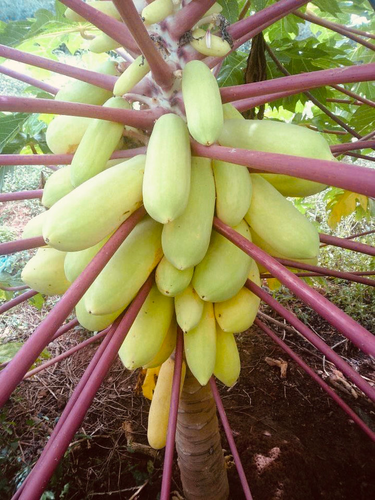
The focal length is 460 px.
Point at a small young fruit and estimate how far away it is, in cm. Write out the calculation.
Position in the image: (167, 169)
Edge pixels: (163, 223), (171, 113)
Size in the image = sqrt((171 - 163)^2 + (223 - 113)^2) = 110 px
Actual size: about 20.0 cm
Distance from the camera = focal length * actual size / size in the image = 460 * 20.0 / 110 = 83.6 cm
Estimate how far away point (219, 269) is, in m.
0.977
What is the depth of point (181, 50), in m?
1.021
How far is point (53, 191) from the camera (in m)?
1.062
